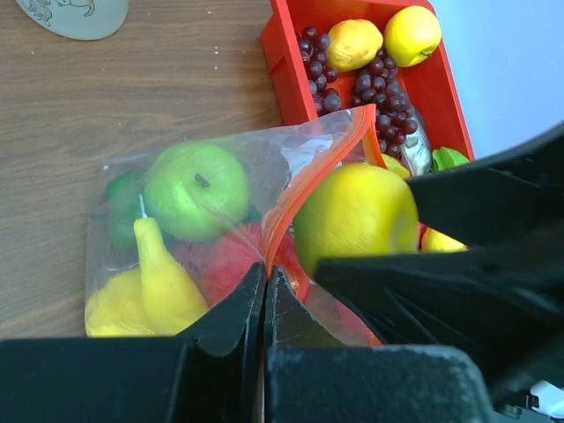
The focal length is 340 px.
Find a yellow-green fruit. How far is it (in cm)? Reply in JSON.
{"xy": [359, 213], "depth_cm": 16.1}
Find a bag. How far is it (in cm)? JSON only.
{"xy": [189, 211], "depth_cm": 22.8}
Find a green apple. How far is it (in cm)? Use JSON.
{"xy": [196, 184], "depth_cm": 23.3}
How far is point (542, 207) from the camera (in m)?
0.163
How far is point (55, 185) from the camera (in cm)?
31.4
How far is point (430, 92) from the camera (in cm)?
54.3
